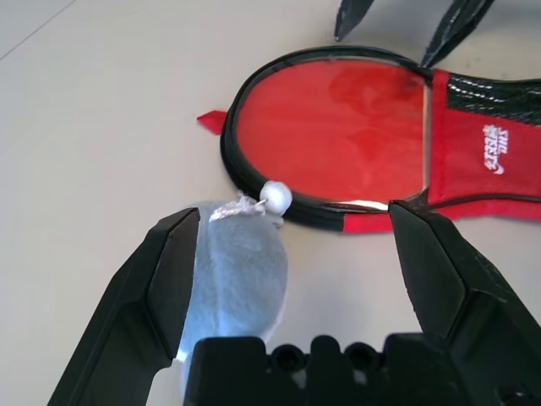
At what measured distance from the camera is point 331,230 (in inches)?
8.68

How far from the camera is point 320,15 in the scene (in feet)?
1.176

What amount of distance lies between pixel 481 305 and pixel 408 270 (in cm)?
3.3

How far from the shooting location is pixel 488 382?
71 mm

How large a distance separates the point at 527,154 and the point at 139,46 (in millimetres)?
360

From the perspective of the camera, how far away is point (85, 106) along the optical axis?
29.9 centimetres

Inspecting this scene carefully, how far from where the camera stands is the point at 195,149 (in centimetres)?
26.6

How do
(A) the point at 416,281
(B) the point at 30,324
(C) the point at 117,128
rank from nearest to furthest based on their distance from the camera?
1. (A) the point at 416,281
2. (B) the point at 30,324
3. (C) the point at 117,128

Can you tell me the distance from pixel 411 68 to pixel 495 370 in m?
0.278

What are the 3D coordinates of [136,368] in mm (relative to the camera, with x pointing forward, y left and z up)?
(77, 31, -38)

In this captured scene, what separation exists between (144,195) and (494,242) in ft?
0.780

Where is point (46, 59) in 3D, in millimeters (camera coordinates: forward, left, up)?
(340, 230, 149)

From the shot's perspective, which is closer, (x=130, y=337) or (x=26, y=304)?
(x=130, y=337)

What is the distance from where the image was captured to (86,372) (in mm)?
61

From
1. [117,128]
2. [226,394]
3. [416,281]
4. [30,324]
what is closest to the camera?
[226,394]

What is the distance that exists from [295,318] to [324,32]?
11.34 inches

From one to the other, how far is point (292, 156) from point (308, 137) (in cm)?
2.2

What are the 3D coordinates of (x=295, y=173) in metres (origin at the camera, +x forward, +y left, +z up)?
(0.239, -0.018, 0.022)

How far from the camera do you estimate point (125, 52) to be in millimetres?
340

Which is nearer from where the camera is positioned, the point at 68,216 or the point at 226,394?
the point at 226,394

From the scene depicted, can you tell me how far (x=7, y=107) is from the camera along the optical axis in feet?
0.993

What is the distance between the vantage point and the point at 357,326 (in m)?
0.187

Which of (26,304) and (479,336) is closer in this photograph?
(479,336)
